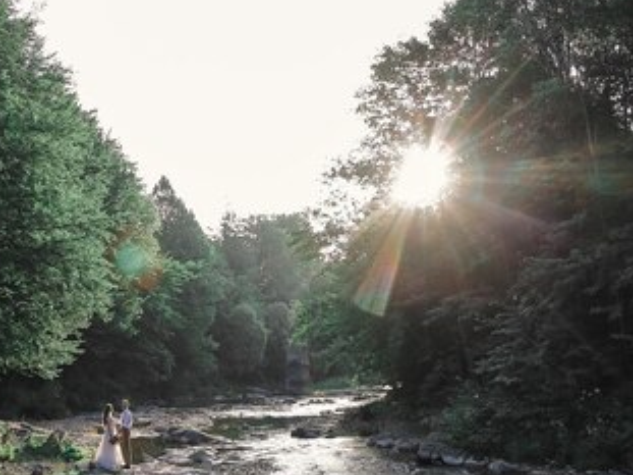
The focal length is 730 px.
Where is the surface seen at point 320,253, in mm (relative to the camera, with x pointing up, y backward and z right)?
(-894, -40068, 176)

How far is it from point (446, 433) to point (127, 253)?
2828 cm

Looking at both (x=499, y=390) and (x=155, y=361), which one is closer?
(x=499, y=390)

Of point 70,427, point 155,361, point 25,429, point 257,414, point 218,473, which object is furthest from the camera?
point 155,361

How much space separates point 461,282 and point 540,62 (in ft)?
35.2

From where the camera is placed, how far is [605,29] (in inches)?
1080

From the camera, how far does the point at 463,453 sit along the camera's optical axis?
2510cm

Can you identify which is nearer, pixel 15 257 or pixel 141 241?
pixel 15 257

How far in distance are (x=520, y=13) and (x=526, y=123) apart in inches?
210

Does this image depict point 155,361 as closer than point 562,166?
No

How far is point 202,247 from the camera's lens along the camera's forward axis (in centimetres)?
7895

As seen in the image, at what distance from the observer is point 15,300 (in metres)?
26.9

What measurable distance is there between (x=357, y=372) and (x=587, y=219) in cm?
2337

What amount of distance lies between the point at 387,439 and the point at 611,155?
546 inches

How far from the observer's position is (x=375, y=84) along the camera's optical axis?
4117cm

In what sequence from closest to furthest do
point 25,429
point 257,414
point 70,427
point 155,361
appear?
point 25,429
point 70,427
point 257,414
point 155,361

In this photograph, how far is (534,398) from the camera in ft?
80.6

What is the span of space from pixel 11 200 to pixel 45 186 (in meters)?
1.38

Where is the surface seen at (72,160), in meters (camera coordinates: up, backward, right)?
(3.24, -30.01, -10.26)

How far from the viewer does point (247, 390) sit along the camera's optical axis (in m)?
75.6

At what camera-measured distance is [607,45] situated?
29.9 meters

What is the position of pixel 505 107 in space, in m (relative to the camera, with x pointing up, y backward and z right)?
(6.01, -34.05, 8.68)

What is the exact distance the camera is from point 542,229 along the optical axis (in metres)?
29.9
